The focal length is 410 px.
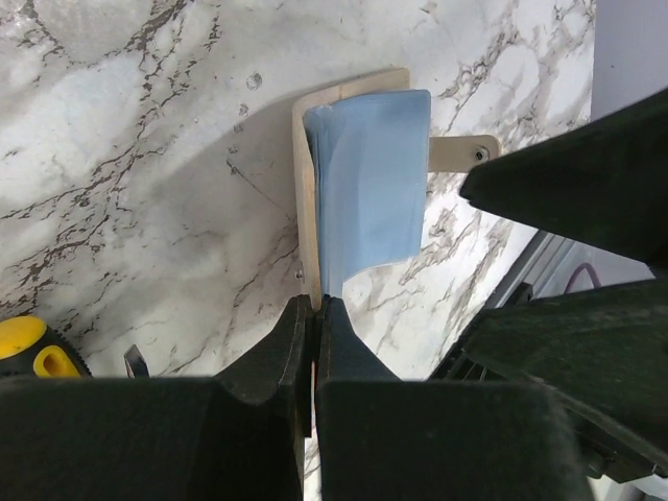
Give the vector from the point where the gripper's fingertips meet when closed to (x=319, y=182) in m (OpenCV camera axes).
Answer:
(-0.001, -0.050, 0.023)

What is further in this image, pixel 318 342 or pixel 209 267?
pixel 209 267

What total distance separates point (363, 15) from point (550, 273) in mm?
408

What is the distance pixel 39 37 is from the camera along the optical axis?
4.59 inches

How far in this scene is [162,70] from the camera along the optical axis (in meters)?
0.14

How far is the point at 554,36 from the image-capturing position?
0.34 metres

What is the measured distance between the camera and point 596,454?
12.33 inches

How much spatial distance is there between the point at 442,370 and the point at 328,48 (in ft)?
0.92

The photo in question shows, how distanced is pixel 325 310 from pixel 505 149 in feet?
0.88

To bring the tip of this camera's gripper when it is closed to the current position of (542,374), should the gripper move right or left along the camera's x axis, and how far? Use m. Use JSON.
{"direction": "right", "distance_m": 0.049}

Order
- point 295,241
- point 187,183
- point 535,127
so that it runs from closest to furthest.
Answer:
point 187,183, point 295,241, point 535,127

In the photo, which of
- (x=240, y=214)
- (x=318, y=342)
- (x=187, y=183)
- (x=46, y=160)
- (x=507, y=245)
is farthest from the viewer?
(x=507, y=245)

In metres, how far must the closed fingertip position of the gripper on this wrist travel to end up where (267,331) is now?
0.07

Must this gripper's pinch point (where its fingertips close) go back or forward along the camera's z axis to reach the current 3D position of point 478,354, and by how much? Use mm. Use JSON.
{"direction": "back", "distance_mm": 61}

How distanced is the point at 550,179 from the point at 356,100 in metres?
0.09

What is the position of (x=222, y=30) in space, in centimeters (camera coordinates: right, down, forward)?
(-4.3, -8.4, 15.2)

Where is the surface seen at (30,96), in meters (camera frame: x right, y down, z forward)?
(-0.090, -0.047, 0.119)

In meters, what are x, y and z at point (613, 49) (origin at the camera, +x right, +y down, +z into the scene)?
(0.286, -0.214, 0.419)

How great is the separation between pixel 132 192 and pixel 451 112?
0.20m

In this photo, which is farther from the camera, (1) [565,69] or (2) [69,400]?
(1) [565,69]

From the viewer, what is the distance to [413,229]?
23.0cm

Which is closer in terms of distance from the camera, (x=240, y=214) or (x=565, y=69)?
(x=240, y=214)

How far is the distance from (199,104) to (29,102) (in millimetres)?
53

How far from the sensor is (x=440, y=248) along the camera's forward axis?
0.994ft

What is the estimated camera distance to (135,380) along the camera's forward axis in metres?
0.03

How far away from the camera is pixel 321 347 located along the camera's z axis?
0.313ft

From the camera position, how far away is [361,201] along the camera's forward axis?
0.21 meters
